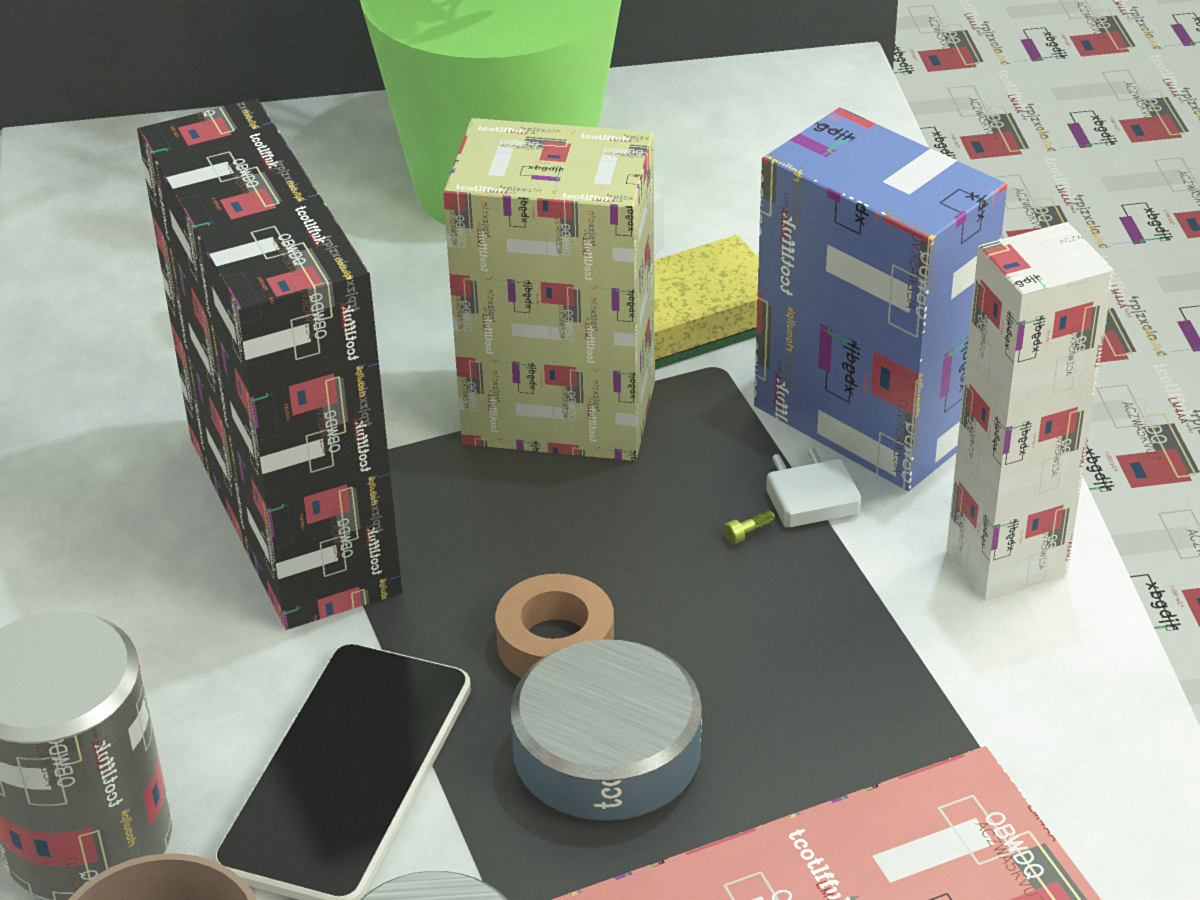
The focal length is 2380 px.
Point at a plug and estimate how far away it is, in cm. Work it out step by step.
Location: (812, 491)
Endpoints: (768, 493), (850, 477)
Size in the image = sqrt((850 - 768)^2 + (493 - 477)^2) = 84 px
Physical size: about 4.3 cm
Distance from the camera = focal length * physical size / size in the image = 2380 * 4.3 / 84 = 121.8 cm
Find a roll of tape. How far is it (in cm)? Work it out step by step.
Location: (549, 605)
Endpoints: (497, 639), (606, 594)
Size in the image = sqrt((606 - 497)^2 + (639 - 594)^2) = 118 px
Physical size: about 5.8 cm
Distance from the camera = focal length * physical size / size in the image = 2380 * 5.8 / 118 = 117.0 cm
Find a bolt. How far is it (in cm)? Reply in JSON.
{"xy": [741, 529], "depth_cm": 117.6}
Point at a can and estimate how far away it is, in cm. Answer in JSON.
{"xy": [75, 754], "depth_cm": 95.8}
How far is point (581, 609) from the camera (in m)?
1.13
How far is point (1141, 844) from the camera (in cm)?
103.4
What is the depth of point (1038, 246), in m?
1.05
